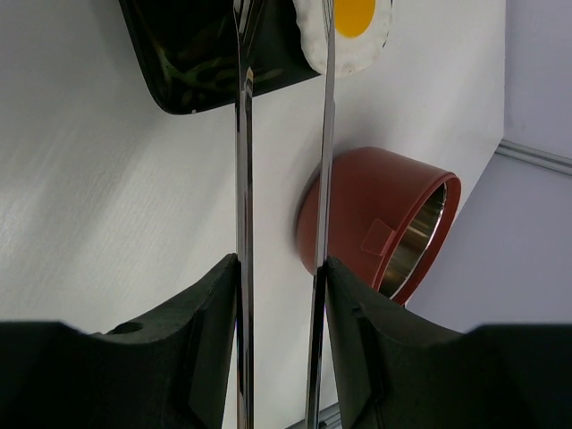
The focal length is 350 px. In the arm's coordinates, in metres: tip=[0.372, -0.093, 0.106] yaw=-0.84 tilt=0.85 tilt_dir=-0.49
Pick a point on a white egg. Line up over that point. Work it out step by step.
White egg: at (358, 51)
Going straight down, the gripper lands at: (164, 184)
Offset right in the picture ~ 0.137 m
Offset up in the picture ~ 0.061 m
Picture right, in the arm's axes = (cos(yaw), sin(yaw)) = (cos(-0.84), sin(-0.84)) = (0.667, -0.745)
Picture up, in the arm's axes = (-sin(yaw), cos(yaw)) = (0.745, 0.667)
Move = offset right * picture right + offset up * picture up = 0.137 * (0.667, -0.745) + 0.061 * (0.745, 0.667) = (0.137, -0.061) m
Goal = tip + move = (0.372, -0.093) + (0.137, -0.061) = (0.509, -0.154) m
Length of the move = sqrt(0.137**2 + (-0.061)**2) = 0.150 m
Lined up to begin with (within 0.02 m)? 0.150 >= 0.02, so no
